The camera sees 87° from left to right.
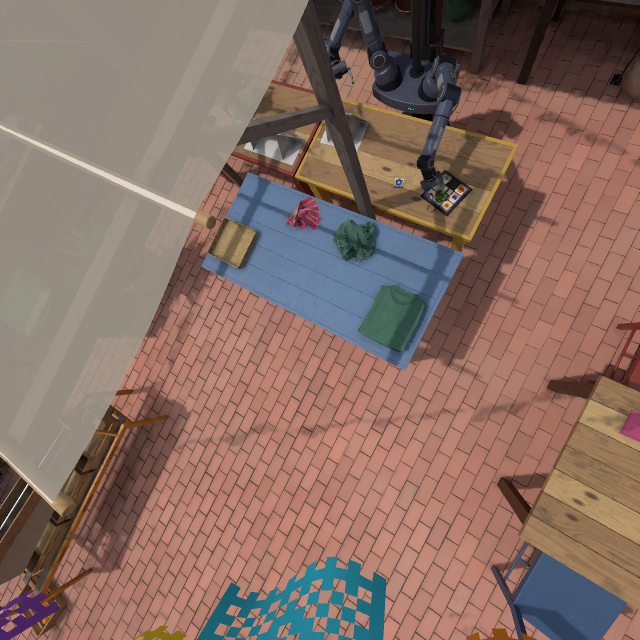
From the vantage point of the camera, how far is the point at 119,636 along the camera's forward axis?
121.95 inches

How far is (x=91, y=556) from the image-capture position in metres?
3.29

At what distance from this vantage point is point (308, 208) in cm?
215.8

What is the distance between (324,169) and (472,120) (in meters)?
1.52

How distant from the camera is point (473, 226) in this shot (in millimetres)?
1905

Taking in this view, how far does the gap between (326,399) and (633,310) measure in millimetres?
2289

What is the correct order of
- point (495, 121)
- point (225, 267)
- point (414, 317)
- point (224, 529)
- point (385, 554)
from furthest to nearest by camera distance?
point (224, 529)
point (495, 121)
point (385, 554)
point (225, 267)
point (414, 317)

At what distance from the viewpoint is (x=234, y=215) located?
7.735ft

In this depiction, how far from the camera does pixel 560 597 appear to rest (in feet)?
6.15

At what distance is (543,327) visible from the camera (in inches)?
97.05

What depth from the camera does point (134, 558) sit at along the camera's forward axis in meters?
3.16

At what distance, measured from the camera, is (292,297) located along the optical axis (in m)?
2.16

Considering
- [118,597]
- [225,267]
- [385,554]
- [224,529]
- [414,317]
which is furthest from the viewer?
[118,597]

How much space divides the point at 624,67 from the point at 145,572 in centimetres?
576.7

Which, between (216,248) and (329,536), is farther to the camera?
(329,536)

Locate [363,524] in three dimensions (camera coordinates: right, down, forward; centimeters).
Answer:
(34.0, 159.7, 263.6)

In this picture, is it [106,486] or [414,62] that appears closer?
[414,62]

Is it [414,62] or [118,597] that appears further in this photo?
[118,597]

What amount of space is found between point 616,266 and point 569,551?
189.6 cm

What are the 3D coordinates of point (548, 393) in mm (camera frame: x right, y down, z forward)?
(1627, 523, 2404)

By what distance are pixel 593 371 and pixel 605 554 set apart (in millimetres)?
1191

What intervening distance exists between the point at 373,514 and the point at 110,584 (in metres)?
2.65

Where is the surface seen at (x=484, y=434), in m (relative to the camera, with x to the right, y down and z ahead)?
(1.209, 0.842, 2.483)
